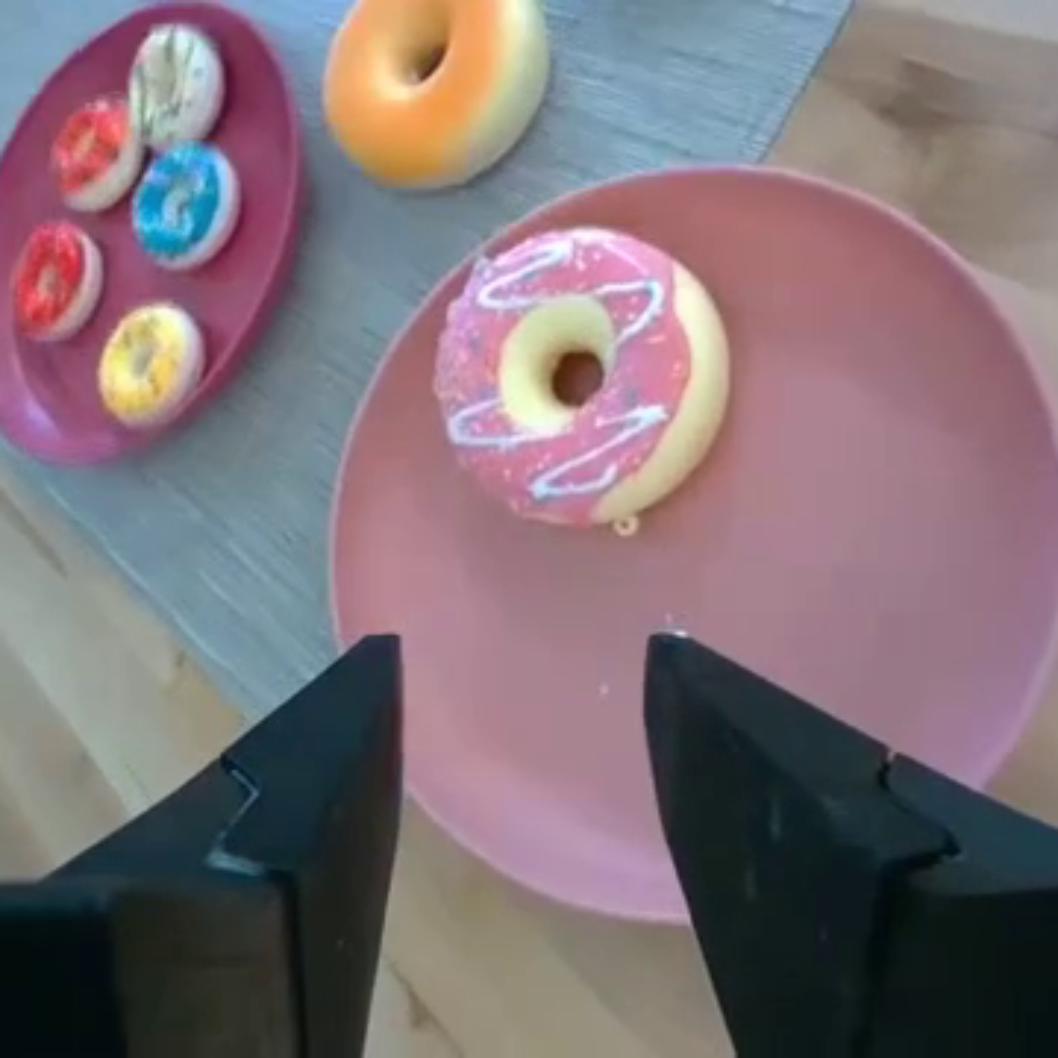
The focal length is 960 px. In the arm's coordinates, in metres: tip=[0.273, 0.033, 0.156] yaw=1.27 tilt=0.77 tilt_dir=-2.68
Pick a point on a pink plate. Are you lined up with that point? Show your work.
Pink plate: pixel (894, 677)
Going straight down, the gripper lands at: (839, 690)
Gap right in the picture ≈ 0.013 m
Gap up in the picture ≈ 0.003 m
Picture right, in the arm's axes = (cos(yaw), sin(yaw)) = (cos(1.27), sin(1.27)) = (0.296, 0.955)
Picture up, in the arm's axes = (-sin(yaw), cos(yaw)) = (-0.955, 0.296)
Move = gap right × picture right + gap up × picture up = 0.013 × (0.296, 0.955) + 0.003 × (-0.955, 0.296) = (0.001, 0.013) m
New position = tip + move = (0.273, 0.033) + (0.001, 0.013) = (0.274, 0.046) m
Distance to move = √(0.001² + 0.013²) = 0.013 m
Lined up (within 0.02 m)? 0.013 < 0.02, so yes
